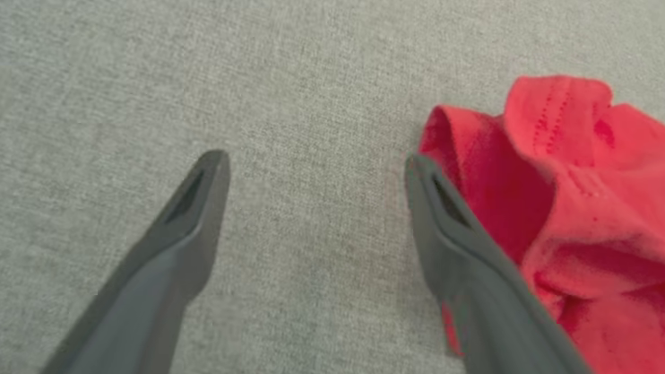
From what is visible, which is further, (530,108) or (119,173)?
(530,108)

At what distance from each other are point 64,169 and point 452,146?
0.428 feet

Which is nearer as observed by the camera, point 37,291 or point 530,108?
point 37,291

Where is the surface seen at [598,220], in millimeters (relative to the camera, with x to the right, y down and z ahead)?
(73, 9, 126)

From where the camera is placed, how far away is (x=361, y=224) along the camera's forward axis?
153 mm

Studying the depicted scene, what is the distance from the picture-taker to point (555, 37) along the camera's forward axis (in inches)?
9.41

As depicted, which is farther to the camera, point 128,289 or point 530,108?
point 530,108

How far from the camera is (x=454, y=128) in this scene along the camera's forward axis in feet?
0.517

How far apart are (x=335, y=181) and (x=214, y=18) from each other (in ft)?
0.255

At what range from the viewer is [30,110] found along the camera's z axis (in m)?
0.124

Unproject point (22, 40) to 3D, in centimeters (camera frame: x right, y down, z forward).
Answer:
(-10.1, -4.7, 12.9)

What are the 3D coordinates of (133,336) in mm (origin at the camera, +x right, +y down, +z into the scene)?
(-29, 21, 63)

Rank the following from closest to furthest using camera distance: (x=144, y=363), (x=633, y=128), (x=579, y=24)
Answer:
(x=144, y=363), (x=633, y=128), (x=579, y=24)

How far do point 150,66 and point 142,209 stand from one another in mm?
50

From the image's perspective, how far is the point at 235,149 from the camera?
14.4cm

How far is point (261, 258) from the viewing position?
5.41 inches

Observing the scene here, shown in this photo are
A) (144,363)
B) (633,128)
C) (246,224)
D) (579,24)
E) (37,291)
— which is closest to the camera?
(144,363)

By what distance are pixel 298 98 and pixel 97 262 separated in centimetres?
8.6

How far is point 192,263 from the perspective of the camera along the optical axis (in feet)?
0.260

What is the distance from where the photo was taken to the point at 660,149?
165 millimetres

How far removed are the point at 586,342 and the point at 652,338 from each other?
3.2cm

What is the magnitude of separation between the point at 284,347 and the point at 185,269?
6.6cm

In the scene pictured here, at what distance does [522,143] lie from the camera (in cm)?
14.3
